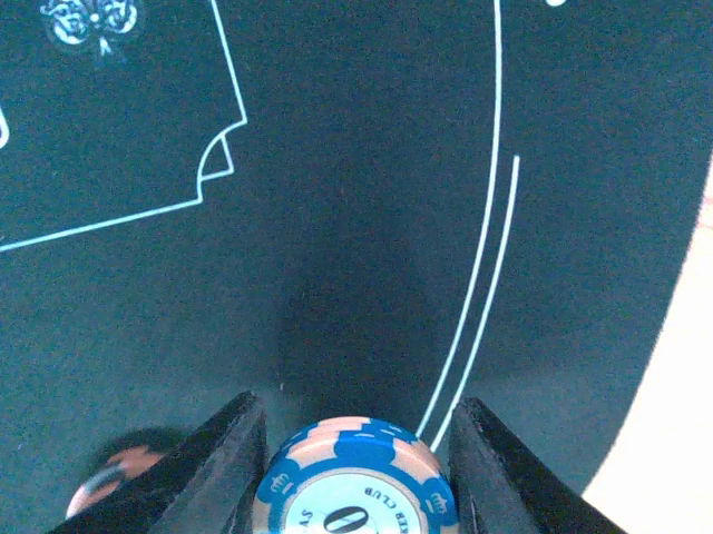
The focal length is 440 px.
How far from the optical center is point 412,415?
11.0 cm

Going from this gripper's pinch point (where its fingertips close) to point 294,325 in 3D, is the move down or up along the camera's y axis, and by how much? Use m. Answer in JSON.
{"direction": "up", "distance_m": 0.020}

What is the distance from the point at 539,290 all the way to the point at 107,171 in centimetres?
10.2

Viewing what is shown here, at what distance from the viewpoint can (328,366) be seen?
106mm

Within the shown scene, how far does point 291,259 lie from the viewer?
10.0 centimetres

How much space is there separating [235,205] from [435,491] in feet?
0.234

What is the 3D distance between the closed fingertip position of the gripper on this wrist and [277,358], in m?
0.025

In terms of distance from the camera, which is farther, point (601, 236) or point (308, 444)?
point (601, 236)

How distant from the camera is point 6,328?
101 millimetres

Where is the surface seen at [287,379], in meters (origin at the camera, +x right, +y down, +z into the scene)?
(-0.017, 0.028, 0.107)

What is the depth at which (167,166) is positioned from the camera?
9.5 centimetres

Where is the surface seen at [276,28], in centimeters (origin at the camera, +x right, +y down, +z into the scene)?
(-1.7, -4.9, 9.0)

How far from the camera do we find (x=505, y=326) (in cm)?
10.6

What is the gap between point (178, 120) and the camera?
0.093 m

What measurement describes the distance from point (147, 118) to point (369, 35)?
1.98 inches

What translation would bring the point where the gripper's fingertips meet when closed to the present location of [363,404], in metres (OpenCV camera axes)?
(0.001, 0.001, 0.014)

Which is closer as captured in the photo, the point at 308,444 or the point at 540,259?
the point at 308,444

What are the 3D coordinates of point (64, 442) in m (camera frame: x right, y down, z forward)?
(-0.073, 0.044, 0.108)

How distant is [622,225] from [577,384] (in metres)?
0.041

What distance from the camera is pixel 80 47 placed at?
0.291 ft

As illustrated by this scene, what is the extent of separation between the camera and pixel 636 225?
10.2cm

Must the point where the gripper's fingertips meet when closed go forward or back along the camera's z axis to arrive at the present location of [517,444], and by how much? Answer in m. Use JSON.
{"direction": "back", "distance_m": 0.028}

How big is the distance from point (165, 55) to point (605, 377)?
12.8 centimetres

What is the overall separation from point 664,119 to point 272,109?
8.8 centimetres
